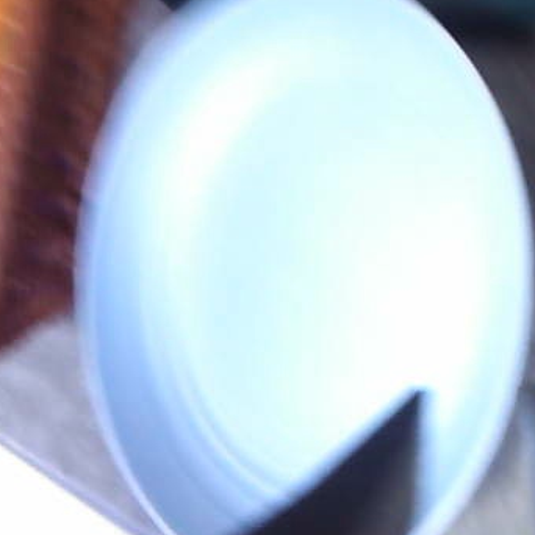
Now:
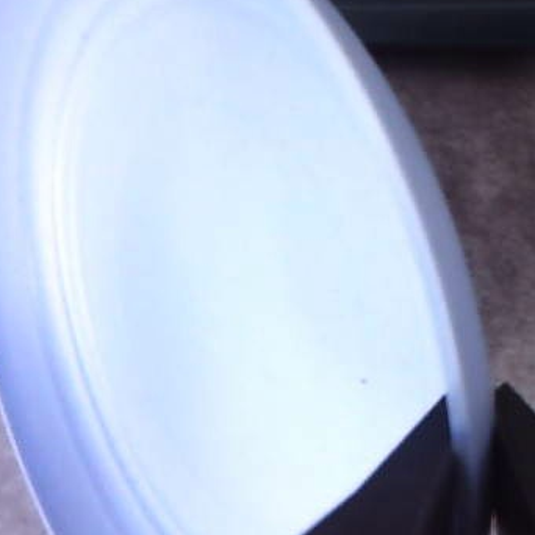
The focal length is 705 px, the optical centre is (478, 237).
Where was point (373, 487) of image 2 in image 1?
on the gripper
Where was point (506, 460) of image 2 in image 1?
on the gripper
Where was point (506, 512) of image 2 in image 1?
on the gripper
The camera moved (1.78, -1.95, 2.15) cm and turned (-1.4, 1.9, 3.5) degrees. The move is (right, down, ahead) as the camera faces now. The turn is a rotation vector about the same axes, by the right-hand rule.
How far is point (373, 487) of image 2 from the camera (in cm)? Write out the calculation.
Match in image 1: it moves with the camera, so can't triangulate
Estimated depth ≈ 8.6 cm
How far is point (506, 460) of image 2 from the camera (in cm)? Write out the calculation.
Match in image 1: it moves with the camera, so can't triangulate
Estimated depth ≈ 9.6 cm
